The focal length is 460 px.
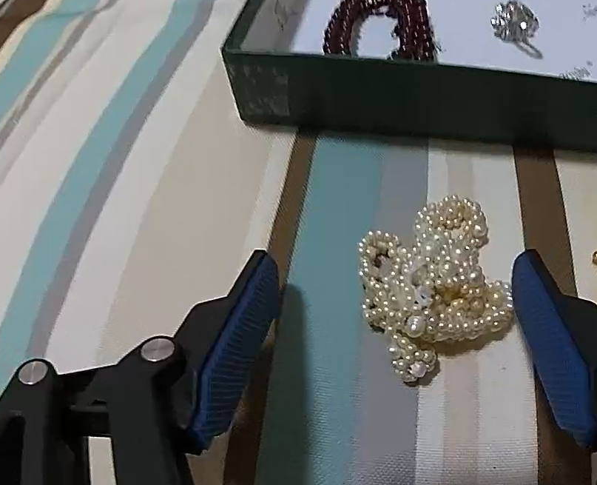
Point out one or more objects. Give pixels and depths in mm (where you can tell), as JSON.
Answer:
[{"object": "pearl necklace", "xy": [438, 279]}, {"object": "striped bed", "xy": [101, 127], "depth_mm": 184}, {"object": "green tray", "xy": [530, 120], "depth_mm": 142}]

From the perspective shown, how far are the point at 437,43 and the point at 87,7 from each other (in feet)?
0.712

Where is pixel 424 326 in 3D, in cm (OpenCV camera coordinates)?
(3.1, 2.2, 11.4)

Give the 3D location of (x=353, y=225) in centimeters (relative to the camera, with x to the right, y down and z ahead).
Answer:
(1.8, -0.6, 14.8)

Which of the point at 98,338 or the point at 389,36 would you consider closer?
the point at 98,338

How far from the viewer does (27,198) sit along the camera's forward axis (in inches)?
6.61

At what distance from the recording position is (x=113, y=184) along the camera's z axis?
16.7 cm

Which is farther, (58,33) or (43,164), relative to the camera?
(58,33)

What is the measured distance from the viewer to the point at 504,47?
18.4 cm

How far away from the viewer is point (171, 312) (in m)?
0.139

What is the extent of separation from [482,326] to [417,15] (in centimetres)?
14.2

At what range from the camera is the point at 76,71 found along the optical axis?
8.17 inches

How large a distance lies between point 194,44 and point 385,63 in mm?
116

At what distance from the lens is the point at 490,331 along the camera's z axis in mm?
121

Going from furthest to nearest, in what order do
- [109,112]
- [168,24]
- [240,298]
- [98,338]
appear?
[168,24] > [109,112] > [98,338] > [240,298]

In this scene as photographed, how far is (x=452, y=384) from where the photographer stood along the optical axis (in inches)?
4.66

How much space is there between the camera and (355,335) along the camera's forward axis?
0.130m
